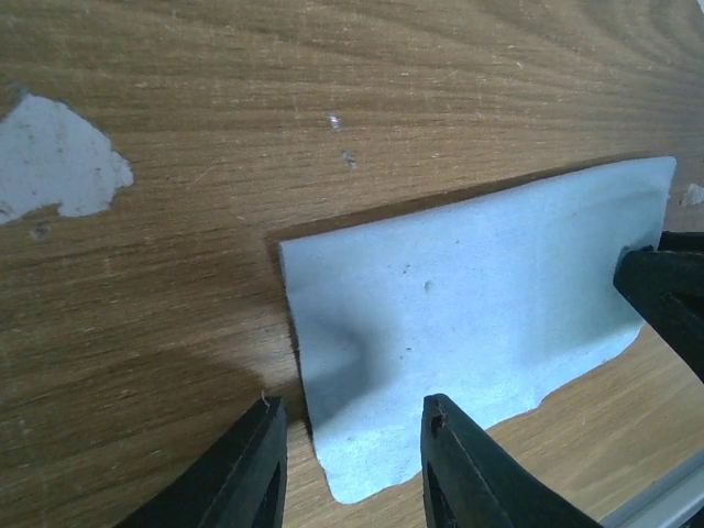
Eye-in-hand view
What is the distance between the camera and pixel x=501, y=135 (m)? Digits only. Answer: 0.108
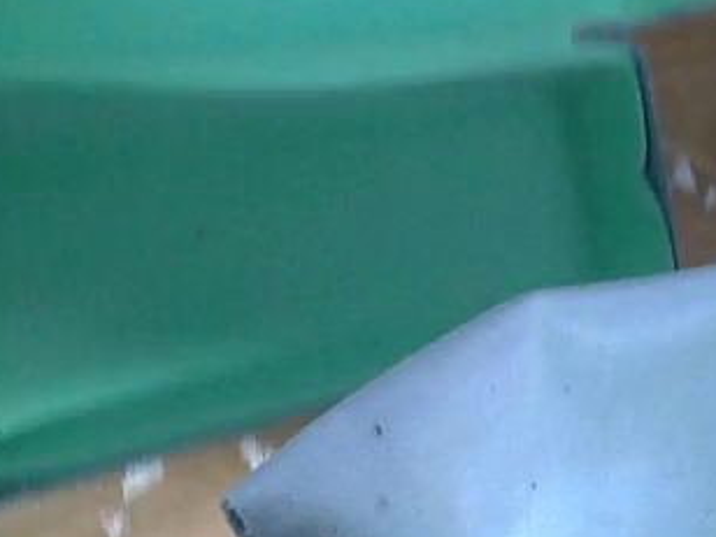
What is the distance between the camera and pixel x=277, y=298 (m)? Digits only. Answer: 0.183
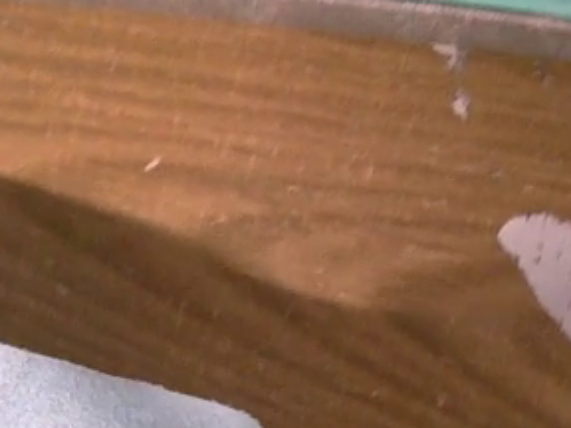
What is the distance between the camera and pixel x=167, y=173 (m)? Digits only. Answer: 0.126
